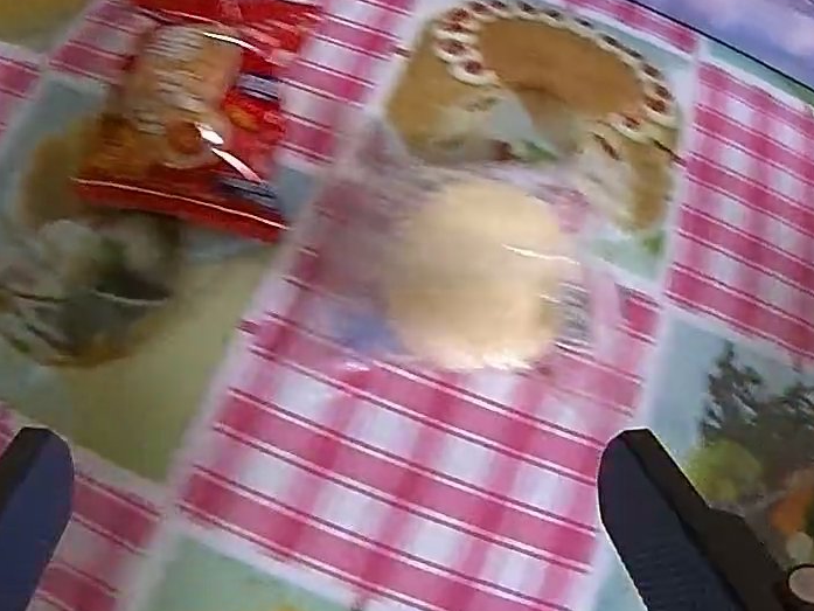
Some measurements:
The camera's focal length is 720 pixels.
<question>If the image is cropped to the columns between its left edge and the red peanut packet at (188, 138)'s center, is the round bun's center inside the crop?</question>
<answer>No</answer>
<question>Coming at the round bun from the same side as the red peanut packet at (188, 138): is that the left or right in the camera image?</question>
<answer>Left</answer>
<question>Suppose a haze effect is added that grows stronger toward the top of the picture; which of the red peanut packet at (188, 138) or the round bun looks hazier?</question>
<answer>The red peanut packet</answer>
<question>If you crop this photo a little at a time from the top edge, which of the red peanut packet at (188, 138) or the round bun gets cut off first?</question>
<answer>The red peanut packet</answer>
